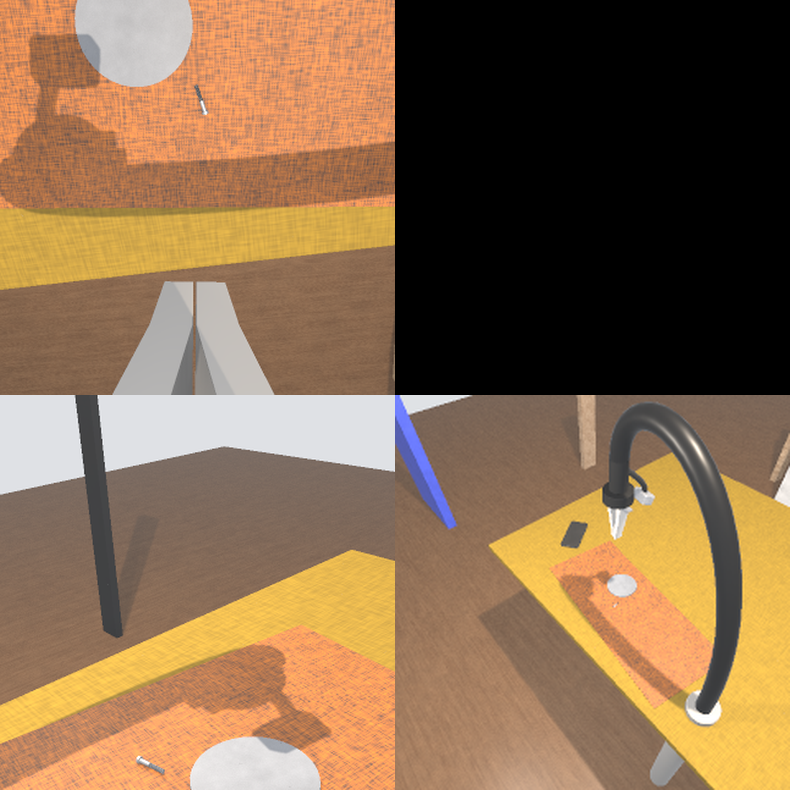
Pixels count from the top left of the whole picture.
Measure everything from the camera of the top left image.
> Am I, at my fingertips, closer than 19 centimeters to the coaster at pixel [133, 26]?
no
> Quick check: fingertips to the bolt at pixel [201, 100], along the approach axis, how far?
300 millimeters
